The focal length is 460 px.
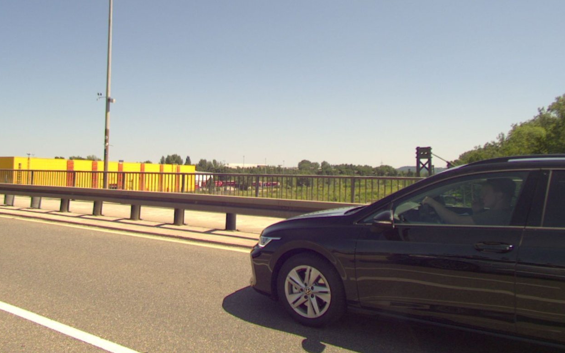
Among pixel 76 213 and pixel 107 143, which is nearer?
pixel 76 213

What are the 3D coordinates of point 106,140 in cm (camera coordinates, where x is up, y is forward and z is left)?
(118, 1469, 594)

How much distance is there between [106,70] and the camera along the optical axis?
14.6 meters

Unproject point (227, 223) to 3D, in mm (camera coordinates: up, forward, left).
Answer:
(-979, 9763, 1195)

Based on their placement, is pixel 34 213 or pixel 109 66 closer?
pixel 34 213

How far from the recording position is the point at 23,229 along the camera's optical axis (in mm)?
9011

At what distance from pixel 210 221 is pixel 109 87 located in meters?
7.38

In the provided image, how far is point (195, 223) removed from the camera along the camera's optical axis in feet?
31.5

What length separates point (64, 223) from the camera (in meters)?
9.78

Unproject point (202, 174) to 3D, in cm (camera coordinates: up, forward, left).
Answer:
(6, 1227, 221)

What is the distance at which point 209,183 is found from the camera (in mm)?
11976

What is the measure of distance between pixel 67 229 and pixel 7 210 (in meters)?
4.05

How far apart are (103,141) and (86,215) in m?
4.38

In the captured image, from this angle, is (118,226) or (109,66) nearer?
(118,226)

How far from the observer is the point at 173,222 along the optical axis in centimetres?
971

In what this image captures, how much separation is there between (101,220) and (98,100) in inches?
250

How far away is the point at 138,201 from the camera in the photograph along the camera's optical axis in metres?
9.40

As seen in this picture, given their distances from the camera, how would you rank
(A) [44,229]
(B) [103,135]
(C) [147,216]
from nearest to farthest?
(A) [44,229], (C) [147,216], (B) [103,135]

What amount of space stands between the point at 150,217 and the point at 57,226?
209 centimetres

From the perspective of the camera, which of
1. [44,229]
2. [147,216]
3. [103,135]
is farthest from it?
[103,135]

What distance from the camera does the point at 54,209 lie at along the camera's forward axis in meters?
11.9

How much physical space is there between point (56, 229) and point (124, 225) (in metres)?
1.40

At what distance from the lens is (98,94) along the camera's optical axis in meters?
14.8
